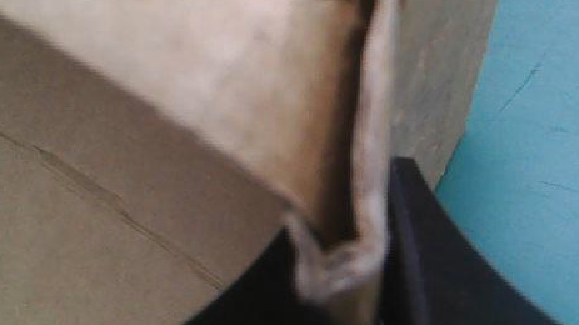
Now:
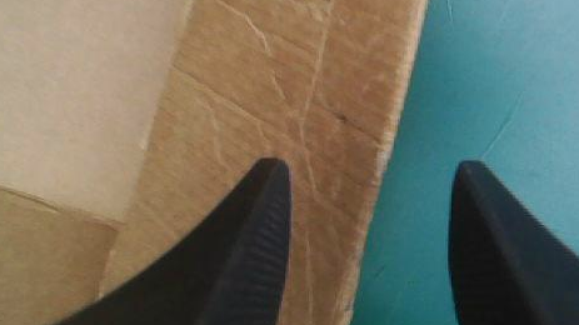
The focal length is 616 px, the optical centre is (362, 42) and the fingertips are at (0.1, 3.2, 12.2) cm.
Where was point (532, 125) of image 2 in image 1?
[560, 79]
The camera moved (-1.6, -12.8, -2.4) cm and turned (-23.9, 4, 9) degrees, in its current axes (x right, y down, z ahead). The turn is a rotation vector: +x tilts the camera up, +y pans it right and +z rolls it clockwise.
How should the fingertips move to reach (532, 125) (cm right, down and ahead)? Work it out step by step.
Same point in image 1: (560, 79)
Lens distortion: small
With the camera's turn undone = (560, 79) rotated by (23.9, -4, -9) degrees = (508, -216)
Parallax in y = -216 - 125 = -341 px
Pixels from centre = -216 - 42 = -258 px
Depth = (focal length × move down - pixels from centre × move ahead) / parallax = (616 × (-12.8) - (-258) × (-2.4)) / (-341) = (-7884.8 - 619.2) / (-341) = -8504 / (-341) = 24.9 cm
Right of the camera = (x - centre x) × depth / focal length = (532 - 362) × 24.9 / 616 = 6.9 cm
Down from the camera = (y - centre y) × depth / focal length = (125 - 42) × 24.9 / 616 = 3.4 cm
Offset = (right, down, depth) - fingertips = (6.9, 3.4, 24.9) - (0.1, 3.2, 12.2) = (6.8, 0.2, 12.7) cm
Between the fingers? no
